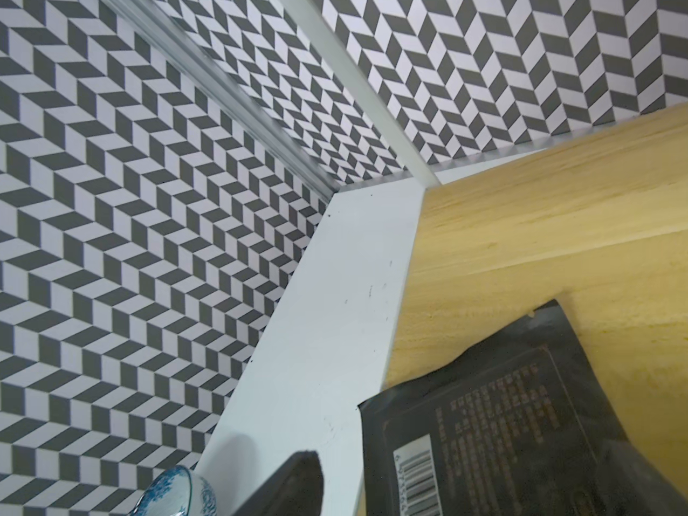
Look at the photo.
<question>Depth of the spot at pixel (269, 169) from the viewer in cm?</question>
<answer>I'd estimate 64.5 centimetres.</answer>
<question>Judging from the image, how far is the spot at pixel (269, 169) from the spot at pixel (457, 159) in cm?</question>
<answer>It's about 32.2 centimetres.</answer>
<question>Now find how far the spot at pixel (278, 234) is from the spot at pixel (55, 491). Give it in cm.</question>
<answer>approx 37.8 centimetres</answer>
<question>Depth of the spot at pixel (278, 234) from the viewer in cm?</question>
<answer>65.5 centimetres from the camera.</answer>
